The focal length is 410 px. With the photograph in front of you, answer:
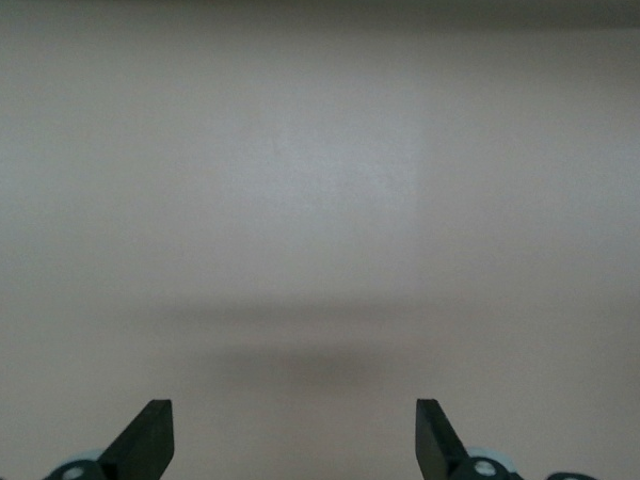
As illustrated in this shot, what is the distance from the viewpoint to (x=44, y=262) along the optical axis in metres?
0.562

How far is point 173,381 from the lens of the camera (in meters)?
0.567

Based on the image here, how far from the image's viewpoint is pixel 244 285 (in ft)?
1.865

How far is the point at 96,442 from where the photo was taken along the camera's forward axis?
0.565 metres

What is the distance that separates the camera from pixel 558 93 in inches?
22.67

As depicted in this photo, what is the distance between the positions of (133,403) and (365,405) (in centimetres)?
32.3

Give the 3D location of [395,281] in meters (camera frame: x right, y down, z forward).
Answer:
(0.104, 0.057, 0.573)

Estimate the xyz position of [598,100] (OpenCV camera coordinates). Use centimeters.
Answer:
(39.0, -19.5, 57.7)

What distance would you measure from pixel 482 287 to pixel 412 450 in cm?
25.2

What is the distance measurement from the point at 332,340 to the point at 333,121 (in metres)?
0.303

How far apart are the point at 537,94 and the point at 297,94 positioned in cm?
33.3

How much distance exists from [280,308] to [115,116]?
1.127 feet

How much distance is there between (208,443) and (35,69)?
56.2 centimetres

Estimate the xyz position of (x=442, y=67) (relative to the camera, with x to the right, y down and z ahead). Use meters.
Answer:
(0.168, -0.237, 0.572)

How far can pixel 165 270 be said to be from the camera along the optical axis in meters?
0.566

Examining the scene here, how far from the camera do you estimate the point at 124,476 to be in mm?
114

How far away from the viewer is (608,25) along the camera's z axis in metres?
0.576

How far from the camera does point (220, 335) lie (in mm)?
568
